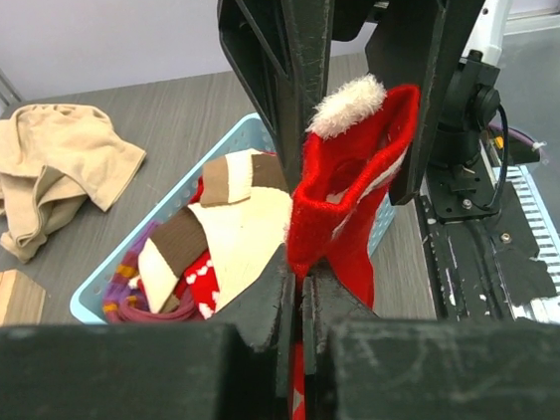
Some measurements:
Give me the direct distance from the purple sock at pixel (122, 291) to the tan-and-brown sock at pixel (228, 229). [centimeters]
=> approx. 13.6 centimetres
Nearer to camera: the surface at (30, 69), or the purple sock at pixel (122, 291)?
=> the purple sock at pixel (122, 291)
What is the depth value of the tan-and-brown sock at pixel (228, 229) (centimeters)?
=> approx. 38.9 centimetres
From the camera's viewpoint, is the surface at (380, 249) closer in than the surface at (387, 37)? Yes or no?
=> no
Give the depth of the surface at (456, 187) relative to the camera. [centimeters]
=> approx. 47.9 centimetres
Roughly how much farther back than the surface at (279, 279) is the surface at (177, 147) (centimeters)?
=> approx. 54.5 centimetres
